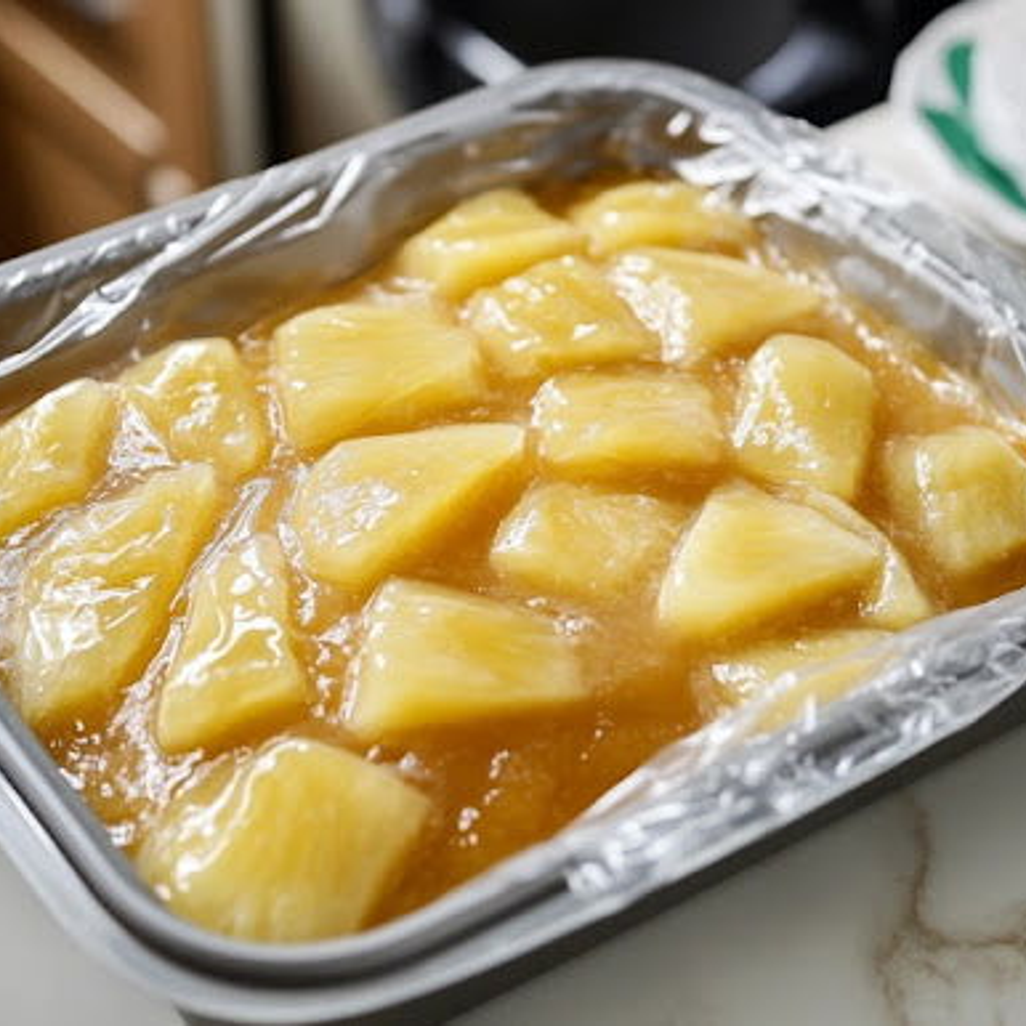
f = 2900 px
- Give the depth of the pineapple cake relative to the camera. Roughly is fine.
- Close to 0.71m.
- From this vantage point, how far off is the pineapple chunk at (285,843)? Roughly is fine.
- It's roughly 0.62m from the lens.
